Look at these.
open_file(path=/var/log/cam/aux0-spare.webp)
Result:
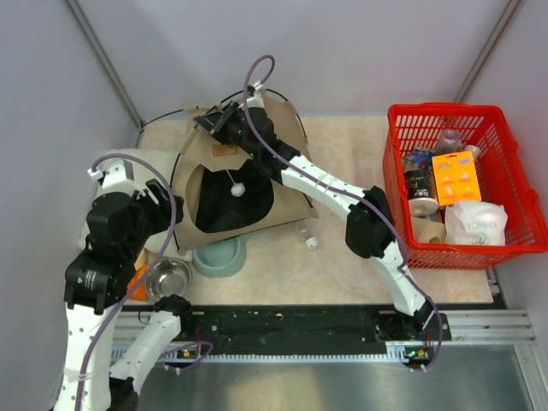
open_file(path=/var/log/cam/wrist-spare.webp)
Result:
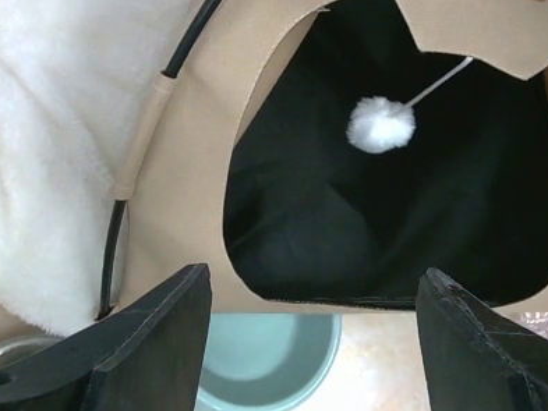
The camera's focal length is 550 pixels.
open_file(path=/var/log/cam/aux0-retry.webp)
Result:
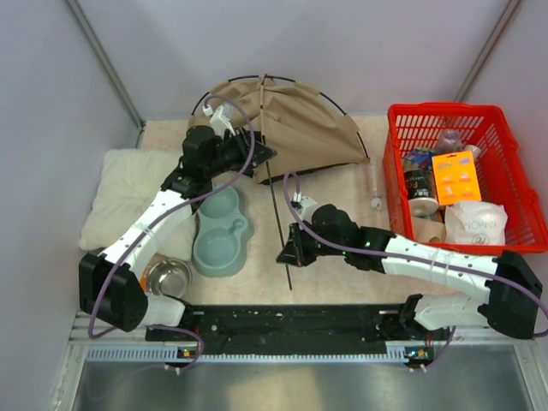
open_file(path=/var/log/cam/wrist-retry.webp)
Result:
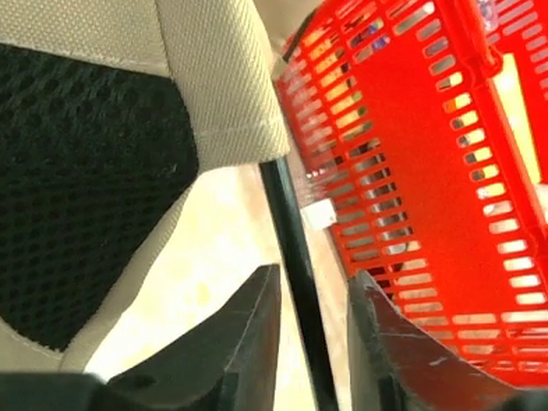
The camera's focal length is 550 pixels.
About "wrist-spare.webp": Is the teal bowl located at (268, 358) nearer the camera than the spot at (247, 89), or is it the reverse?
spot at (247, 89)

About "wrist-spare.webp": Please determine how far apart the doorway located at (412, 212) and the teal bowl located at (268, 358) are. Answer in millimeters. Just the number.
166

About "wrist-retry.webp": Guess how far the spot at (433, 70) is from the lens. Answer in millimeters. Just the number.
457

